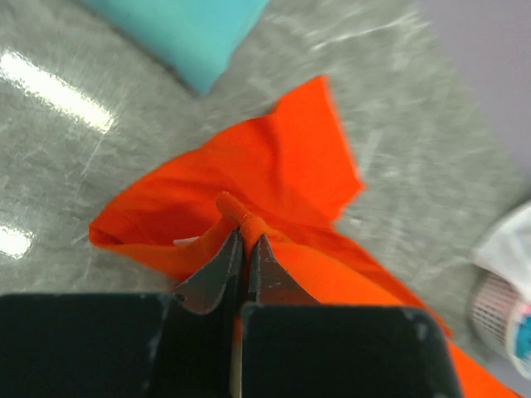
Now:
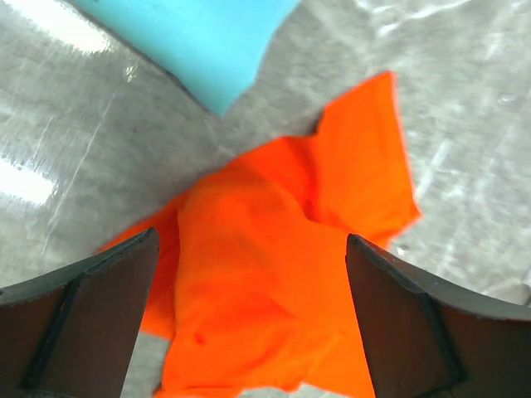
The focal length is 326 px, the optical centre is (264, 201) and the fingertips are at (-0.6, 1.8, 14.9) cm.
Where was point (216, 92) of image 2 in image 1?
[201, 74]
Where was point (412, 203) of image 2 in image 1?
[354, 178]
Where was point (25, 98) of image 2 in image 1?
[72, 82]
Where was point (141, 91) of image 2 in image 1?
[149, 82]
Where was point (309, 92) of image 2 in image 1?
[266, 88]
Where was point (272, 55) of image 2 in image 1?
[237, 62]
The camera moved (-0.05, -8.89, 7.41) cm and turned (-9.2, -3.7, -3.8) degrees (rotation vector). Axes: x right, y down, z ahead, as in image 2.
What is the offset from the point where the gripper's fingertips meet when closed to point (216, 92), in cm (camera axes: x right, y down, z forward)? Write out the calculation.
Match in image 1: (201, 74)
Lens distortion: small
Corrected for the turn = (201, 74) rotated by (9.2, 3.7, 3.8) degrees = (229, 7)
Disparity in y = 7 - 92 = -85 px
Pixels from centre = 7 - 201 = -194 px
Depth = (focal length × move down - pixels from centre × move ahead) / disparity = (326 × (-8.89) - (-194) × 7.41) / (-85) = (-2898.14 - (-1437.54)) / (-85) = -1460.6 / (-85) = 17.2 cm
Right of the camera = (x - centre x) × depth / focal length = (216 - 264) × 17.2 / 326 = -2.5 cm
Down from the camera = (y - centre y) × depth / focal length = (92 - 201) × 17.2 / 326 = -5.8 cm
Offset = (right, down, depth) - fingertips = (-2.5, -5.8, 17.2) - (-0.6, 1.8, 14.9) = (-1.9, -7.6, 2.3) cm
Between the fingers? no
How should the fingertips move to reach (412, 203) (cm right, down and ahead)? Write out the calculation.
Match in image 1: (354, 178)
Lens distortion: small
Corrected for the turn = (354, 178) rotated by (9.2, 3.7, 3.8) degrees = (383, 130)
Disparity in y = 130 - 203 = -73 px
Pixels from centre = 130 - 201 = -71 px
Depth = (focal length × move down - pixels from centre × move ahead) / disparity = (326 × (-8.89) - (-71) × 7.41) / (-73) = (-2898.14 - (-526.11)) / (-73) = -2372.03 / (-73) = 32.5 cm
Right of the camera = (x - centre x) × depth / focal length = (412 - 264) × 32.5 / 326 = 14.8 cm
Down from the camera = (y - centre y) × depth / focal length = (203 - 201) × 32.5 / 326 = 0.2 cm
Offset = (right, down, depth) - fingertips = (14.8, 0.2, 32.5) - (-0.6, 1.8, 14.9) = (15.4, -1.6, 17.6) cm
Between the fingers? no
